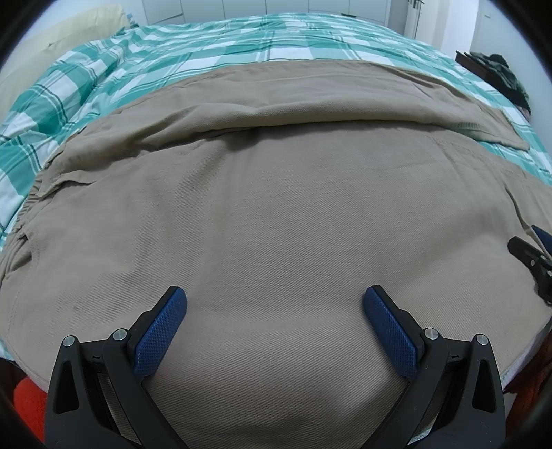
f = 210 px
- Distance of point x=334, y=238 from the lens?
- Close to 4.2 in.
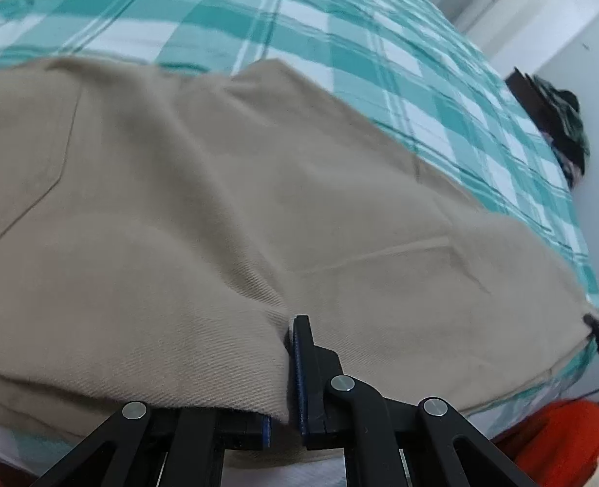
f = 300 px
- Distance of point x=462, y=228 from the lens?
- Close to 9.4 in.
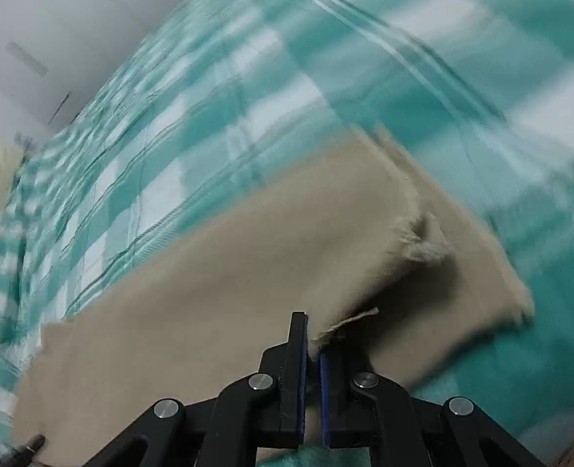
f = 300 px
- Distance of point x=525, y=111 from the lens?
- Close to 4.9 in.
